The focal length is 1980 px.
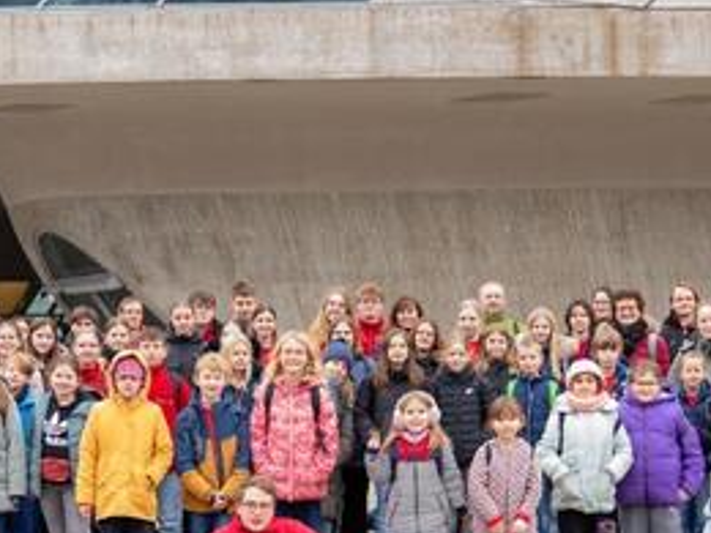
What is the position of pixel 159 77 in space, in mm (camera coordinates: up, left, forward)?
(2033, 2112, 21525)

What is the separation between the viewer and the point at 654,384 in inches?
447

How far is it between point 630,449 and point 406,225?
14823 millimetres

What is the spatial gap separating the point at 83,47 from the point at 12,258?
26092 millimetres

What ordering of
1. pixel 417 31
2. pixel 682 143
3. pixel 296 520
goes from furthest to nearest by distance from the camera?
1. pixel 682 143
2. pixel 417 31
3. pixel 296 520

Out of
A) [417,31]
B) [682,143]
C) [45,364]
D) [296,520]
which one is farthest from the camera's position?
[682,143]

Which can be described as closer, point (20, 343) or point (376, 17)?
point (20, 343)

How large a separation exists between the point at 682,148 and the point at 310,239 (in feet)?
16.2

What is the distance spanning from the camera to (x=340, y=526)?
12879 mm

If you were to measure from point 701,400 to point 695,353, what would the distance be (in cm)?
29

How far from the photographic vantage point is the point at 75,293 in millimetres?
27661

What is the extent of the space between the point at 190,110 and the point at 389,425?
12727 mm

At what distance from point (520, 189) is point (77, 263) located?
622cm

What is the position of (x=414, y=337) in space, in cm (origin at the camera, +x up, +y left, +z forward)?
(-45, -37, 1243)

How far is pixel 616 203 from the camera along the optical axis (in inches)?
1020

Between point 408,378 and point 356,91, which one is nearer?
point 408,378

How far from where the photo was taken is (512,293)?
2568 centimetres

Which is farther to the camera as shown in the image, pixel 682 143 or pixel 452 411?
pixel 682 143

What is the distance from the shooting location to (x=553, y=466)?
36.1ft

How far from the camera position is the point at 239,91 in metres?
22.5

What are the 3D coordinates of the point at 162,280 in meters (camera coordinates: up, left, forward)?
(-0.18, 2.53, 25.97)

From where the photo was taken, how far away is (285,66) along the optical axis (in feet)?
70.5

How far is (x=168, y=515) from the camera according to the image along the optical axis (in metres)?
12.3
